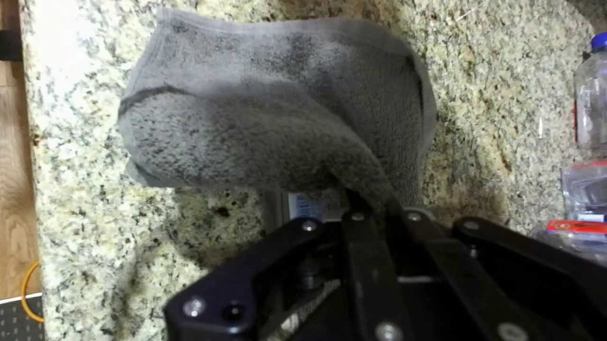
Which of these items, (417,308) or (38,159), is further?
(38,159)

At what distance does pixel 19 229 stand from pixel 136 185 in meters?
0.914

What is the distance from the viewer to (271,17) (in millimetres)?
345

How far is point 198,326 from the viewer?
79 millimetres

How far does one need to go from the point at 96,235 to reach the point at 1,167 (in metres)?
0.924

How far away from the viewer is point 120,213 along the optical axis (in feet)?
0.899

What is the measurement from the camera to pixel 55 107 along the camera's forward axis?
0.265 meters

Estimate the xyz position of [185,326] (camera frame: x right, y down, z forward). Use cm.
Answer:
(-2.7, 3.5, 7.9)

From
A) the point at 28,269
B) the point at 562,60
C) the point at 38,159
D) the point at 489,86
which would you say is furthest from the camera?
the point at 28,269

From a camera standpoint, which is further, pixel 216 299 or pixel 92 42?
pixel 92 42

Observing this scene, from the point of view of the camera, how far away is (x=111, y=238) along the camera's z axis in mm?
270

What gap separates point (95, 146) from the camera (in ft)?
0.893

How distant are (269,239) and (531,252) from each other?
81mm

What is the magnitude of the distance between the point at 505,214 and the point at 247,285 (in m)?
0.452

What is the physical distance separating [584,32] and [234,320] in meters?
0.734

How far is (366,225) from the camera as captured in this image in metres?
0.122

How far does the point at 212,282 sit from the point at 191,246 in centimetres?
21.5

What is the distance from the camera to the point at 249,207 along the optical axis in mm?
317

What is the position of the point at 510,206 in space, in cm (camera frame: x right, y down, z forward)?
(26.8, 4.6, 45.6)

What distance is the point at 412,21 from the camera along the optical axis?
42.2 cm

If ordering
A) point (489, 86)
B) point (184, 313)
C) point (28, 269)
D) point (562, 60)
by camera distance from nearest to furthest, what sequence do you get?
point (184, 313) < point (489, 86) < point (562, 60) < point (28, 269)

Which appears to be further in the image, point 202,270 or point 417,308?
point 202,270

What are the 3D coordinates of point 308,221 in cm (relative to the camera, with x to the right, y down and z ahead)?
(0.1, 1.8, 12.3)
